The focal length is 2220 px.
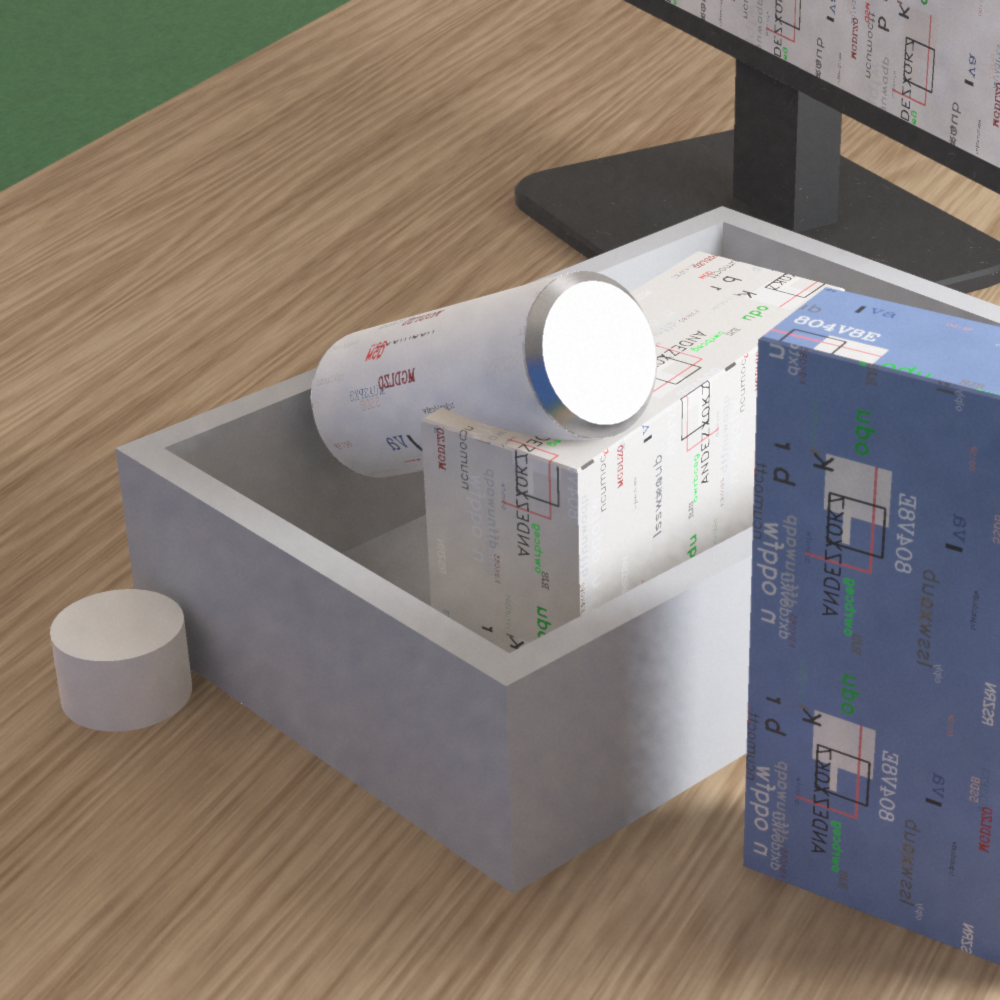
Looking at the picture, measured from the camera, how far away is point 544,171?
1.15 meters

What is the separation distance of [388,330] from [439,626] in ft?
0.47

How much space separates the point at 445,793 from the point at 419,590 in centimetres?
14.7

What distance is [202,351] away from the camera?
99.5cm

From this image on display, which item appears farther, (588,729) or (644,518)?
(644,518)

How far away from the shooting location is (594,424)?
689 mm

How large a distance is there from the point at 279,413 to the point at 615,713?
0.626 ft

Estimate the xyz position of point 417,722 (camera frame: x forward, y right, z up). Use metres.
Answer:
(0.670, -0.025, -0.067)

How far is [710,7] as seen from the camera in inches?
41.85

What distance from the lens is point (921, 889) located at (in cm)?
63.3

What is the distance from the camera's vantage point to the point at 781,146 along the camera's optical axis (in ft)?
3.46

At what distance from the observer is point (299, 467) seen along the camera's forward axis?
0.80 m

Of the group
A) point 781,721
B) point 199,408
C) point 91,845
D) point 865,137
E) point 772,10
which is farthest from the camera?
point 865,137

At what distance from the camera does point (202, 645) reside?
761mm

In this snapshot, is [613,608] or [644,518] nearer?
[613,608]

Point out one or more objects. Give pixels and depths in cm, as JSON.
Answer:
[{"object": "can", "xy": [489, 371], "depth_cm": 69.6}]

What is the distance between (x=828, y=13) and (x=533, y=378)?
0.37 m

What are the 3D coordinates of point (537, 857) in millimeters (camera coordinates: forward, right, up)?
(664, 11, -107)
